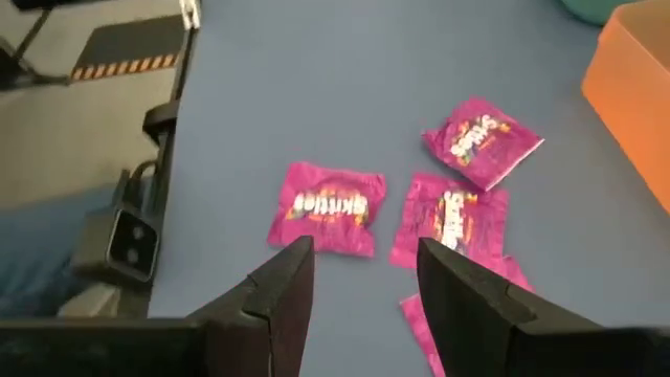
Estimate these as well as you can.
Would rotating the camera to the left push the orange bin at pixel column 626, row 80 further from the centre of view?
yes
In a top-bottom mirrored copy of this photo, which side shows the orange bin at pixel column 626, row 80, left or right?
right
